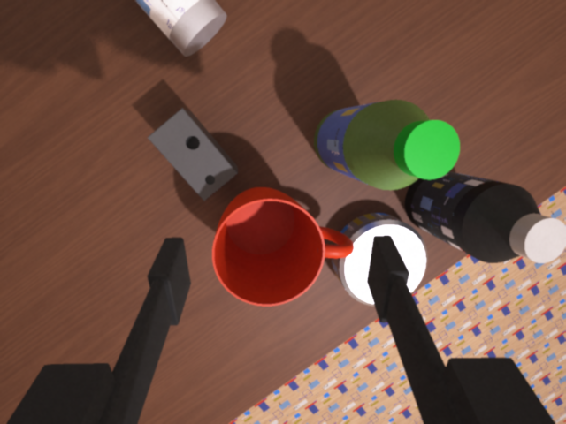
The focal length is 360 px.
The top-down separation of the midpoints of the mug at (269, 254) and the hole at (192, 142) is 0.091 m.
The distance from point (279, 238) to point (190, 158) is 0.118 m.
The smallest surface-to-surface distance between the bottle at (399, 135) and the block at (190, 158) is 0.072 m.
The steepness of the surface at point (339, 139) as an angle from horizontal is 90°.
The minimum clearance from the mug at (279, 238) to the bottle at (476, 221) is 0.072 m.
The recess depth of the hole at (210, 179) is 0.006 m.
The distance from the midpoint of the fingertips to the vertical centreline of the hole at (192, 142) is 0.058 m.
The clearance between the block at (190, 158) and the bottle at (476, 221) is 0.165 m.
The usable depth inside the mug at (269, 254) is 0.088 m.
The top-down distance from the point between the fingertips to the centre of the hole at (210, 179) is 0.035 m.
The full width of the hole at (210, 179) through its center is 0.007 m.
